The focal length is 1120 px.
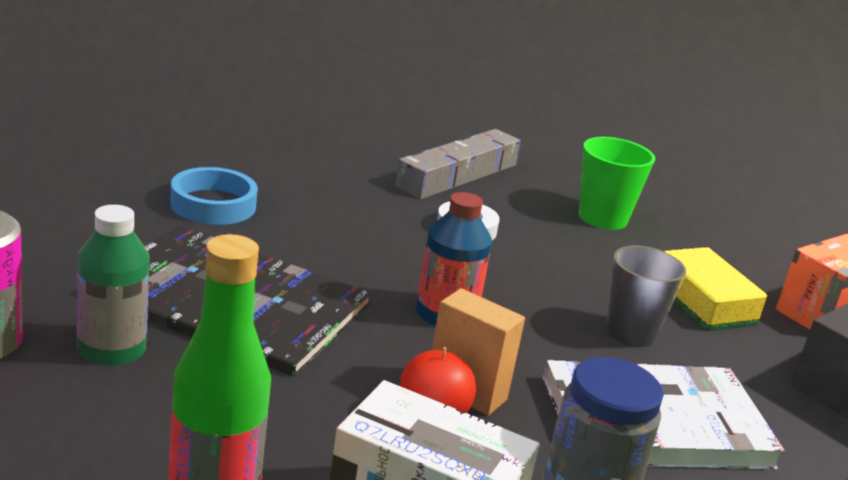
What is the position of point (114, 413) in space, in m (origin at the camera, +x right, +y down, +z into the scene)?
(-0.241, 0.135, 0.873)

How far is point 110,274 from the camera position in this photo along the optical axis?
2.913 ft

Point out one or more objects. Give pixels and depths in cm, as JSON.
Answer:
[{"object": "bottle", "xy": [454, 255], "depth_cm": 102.1}]

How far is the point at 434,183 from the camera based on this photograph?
1309 millimetres

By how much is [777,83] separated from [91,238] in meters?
1.380

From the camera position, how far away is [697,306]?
1.134 metres

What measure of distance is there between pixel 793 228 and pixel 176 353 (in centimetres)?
80.2

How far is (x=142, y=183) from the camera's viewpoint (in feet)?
4.047

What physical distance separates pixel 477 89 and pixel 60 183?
0.684 metres

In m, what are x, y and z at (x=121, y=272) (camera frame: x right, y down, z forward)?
(-0.241, 0.026, 0.890)

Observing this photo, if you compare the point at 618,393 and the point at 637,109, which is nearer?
the point at 618,393

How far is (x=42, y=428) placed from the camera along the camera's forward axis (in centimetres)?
84.5

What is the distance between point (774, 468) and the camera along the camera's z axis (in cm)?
93.4

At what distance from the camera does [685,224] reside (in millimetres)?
1349

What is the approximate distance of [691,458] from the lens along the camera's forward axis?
0.918 m

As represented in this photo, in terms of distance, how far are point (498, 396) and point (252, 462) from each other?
290 millimetres

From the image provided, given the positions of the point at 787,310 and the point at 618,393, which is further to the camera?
the point at 787,310

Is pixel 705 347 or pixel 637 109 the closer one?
pixel 705 347
